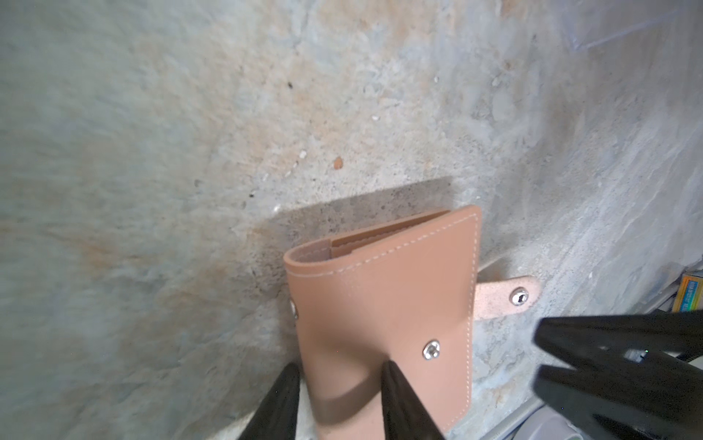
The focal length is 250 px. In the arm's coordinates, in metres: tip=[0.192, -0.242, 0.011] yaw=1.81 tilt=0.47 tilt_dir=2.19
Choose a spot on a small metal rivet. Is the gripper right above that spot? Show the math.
Small metal rivet: at (430, 352)
Going straight down, the gripper lands at: (337, 376)
Gap right in the image ≈ 0.039 m
Gap up in the image ≈ 0.002 m
Image right, in the arm's axes = (cos(yaw), sin(yaw)) = (cos(1.81), sin(1.81)) = (-0.237, 0.972)
Image up, in the arm's axes = (-sin(yaw), cos(yaw)) = (-0.972, -0.237)
Move = gap right × image right + gap up × image up = 0.039 × (-0.237, 0.972) + 0.002 × (-0.972, -0.237) = (-0.011, 0.037) m
New position = tip + move = (0.192, -0.242) + (-0.011, 0.037) = (0.181, -0.205) m
Length of the move = √((-0.011)² + 0.037²) = 0.039 m
Lined up (within 0.02 m)? 0.039 ≥ 0.02, so no
